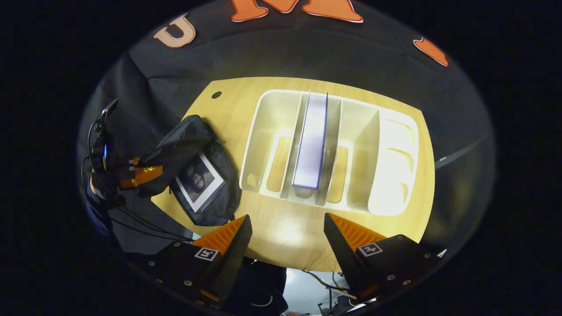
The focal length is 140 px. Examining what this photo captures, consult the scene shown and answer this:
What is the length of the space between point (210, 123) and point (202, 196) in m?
0.331

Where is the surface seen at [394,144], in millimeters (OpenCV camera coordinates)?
(209, -37, 202)

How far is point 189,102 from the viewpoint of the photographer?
710 millimetres

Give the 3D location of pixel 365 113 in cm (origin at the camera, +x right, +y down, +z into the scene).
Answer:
(17.0, -11.3, 23.9)

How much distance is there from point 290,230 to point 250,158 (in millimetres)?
234

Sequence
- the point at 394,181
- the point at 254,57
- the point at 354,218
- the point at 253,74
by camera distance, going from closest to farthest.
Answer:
the point at 394,181 → the point at 354,218 → the point at 254,57 → the point at 253,74

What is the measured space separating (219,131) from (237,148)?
126 mm

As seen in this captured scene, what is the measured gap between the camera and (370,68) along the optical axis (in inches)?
11.17

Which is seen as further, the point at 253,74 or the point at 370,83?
the point at 253,74

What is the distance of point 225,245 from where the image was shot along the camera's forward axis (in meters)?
0.082

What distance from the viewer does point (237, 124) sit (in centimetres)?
47.3

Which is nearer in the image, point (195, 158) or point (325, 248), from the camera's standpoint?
point (325, 248)

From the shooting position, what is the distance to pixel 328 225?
128 mm

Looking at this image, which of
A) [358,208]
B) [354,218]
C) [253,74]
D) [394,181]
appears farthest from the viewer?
[253,74]

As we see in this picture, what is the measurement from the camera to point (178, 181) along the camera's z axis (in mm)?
386

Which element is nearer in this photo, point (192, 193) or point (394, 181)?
point (394, 181)

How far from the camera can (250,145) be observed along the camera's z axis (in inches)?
10.94

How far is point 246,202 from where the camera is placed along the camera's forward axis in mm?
380

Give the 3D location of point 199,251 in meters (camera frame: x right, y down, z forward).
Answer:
(-0.053, 0.065, 0.061)

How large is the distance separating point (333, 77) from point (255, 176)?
483mm

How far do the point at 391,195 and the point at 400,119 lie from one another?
17.1cm

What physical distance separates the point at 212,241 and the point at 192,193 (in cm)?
36.5

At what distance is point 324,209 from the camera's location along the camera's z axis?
1.101ft
